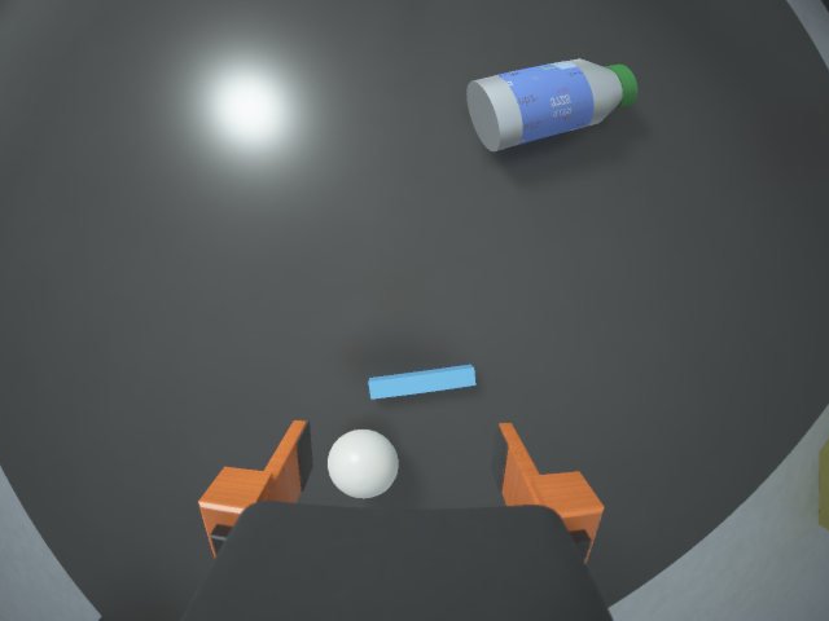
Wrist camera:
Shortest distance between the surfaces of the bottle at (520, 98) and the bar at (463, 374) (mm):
132
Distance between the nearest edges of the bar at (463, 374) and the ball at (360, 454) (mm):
19
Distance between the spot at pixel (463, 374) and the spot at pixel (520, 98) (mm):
165
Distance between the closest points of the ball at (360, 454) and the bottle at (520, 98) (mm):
184
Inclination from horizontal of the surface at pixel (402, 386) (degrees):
0
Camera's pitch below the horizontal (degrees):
86
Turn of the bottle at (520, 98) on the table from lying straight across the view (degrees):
20
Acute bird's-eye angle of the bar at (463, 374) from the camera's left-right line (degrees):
7
